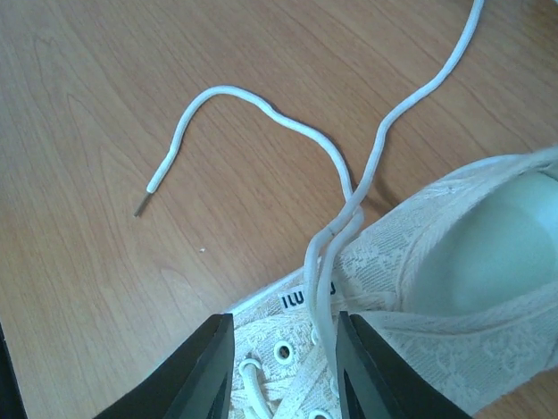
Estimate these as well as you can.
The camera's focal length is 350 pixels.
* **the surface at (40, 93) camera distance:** 29.2cm
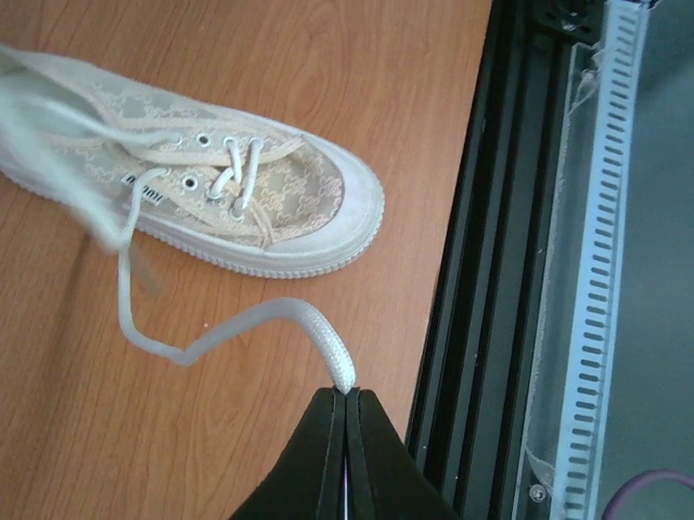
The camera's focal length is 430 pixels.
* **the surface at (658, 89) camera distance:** 37.4cm
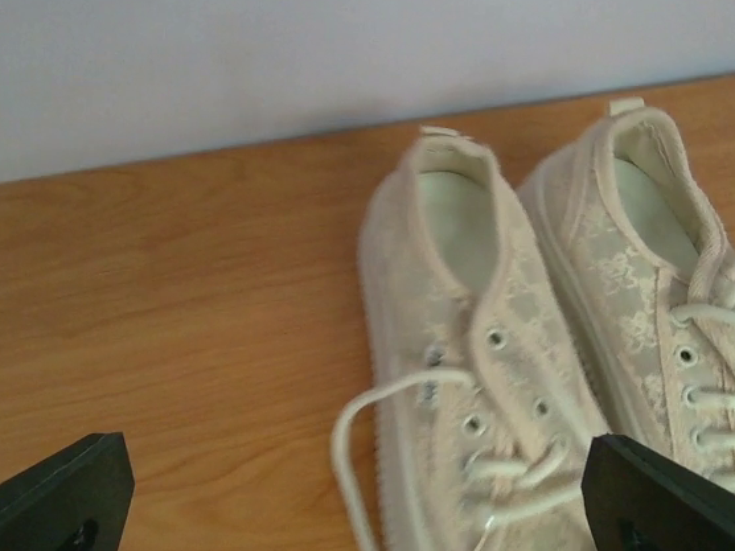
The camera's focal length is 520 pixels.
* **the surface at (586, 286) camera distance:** 22.8cm
